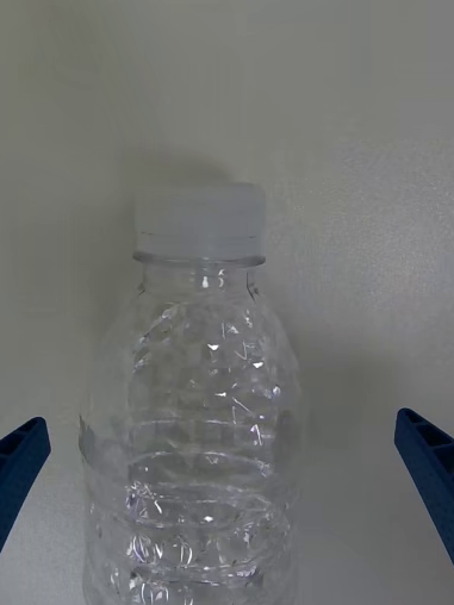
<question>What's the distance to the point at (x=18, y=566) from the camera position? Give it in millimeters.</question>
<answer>178</answer>
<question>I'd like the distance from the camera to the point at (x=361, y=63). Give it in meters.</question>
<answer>0.135</answer>
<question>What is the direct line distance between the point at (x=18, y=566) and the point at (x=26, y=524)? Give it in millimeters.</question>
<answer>19</answer>
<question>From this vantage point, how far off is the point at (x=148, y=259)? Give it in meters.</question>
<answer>0.149</answer>
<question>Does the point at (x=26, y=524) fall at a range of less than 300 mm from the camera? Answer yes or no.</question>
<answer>yes</answer>
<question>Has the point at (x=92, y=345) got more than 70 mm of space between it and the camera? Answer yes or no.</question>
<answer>yes</answer>
